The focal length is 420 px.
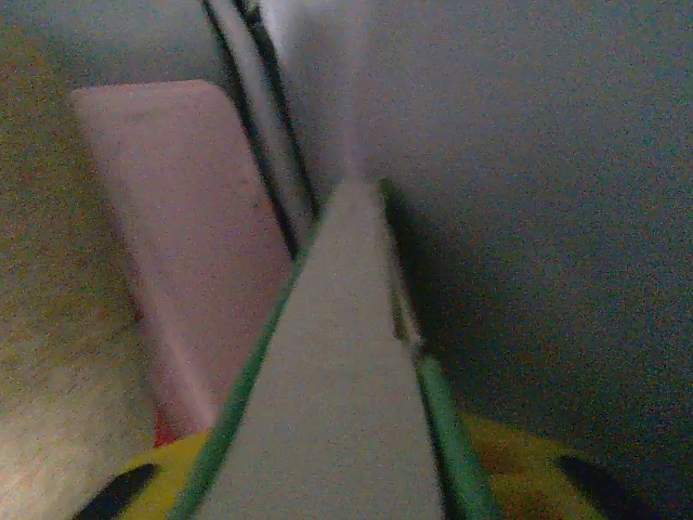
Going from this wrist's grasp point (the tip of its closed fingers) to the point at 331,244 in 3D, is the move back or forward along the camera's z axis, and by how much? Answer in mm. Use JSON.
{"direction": "forward", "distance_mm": 23}

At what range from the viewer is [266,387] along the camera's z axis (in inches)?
2.69

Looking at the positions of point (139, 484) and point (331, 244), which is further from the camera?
point (331, 244)

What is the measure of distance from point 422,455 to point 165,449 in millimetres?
43

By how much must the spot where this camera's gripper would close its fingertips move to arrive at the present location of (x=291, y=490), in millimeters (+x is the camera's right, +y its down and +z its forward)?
(-9, -6, -41)

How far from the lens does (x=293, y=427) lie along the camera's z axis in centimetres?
6.1

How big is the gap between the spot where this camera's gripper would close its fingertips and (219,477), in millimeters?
45

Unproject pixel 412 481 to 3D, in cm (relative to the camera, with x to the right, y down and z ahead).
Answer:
(0.8, 2.8, 5.4)

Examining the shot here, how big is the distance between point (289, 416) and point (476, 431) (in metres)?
0.033

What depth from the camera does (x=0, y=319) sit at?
108 millimetres

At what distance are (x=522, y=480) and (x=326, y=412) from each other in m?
0.030

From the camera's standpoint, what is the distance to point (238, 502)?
0.054 metres

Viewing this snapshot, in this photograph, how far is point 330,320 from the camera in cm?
8.6

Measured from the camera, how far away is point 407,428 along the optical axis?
0.060 metres

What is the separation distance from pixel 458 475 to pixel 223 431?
0.034 m

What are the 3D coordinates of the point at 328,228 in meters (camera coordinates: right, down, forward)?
(-0.007, -0.010, 0.127)

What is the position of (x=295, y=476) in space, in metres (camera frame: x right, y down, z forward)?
(-0.007, 0.028, 0.054)

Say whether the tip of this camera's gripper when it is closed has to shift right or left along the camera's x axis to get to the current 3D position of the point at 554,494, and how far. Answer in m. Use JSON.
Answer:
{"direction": "right", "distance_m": 0.027}

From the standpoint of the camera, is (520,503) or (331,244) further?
(331,244)

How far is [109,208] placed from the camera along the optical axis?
0.141 metres

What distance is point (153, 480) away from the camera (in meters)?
0.061

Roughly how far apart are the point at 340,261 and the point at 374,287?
1.5 centimetres

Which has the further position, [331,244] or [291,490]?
[331,244]

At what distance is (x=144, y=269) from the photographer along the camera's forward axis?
5.79 inches
